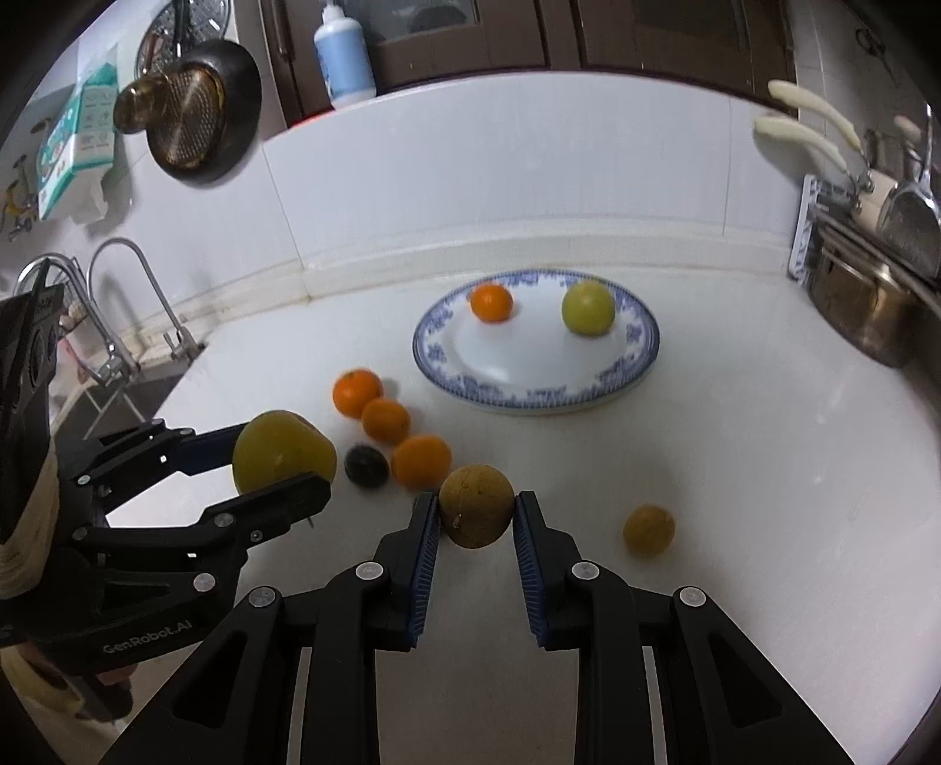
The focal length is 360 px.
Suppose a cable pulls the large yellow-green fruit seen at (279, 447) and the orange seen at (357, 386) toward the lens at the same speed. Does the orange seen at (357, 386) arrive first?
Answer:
no
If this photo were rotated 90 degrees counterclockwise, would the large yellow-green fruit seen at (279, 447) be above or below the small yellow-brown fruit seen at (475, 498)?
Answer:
below
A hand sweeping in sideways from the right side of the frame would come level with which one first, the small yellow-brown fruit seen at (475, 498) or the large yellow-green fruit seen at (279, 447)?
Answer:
the small yellow-brown fruit
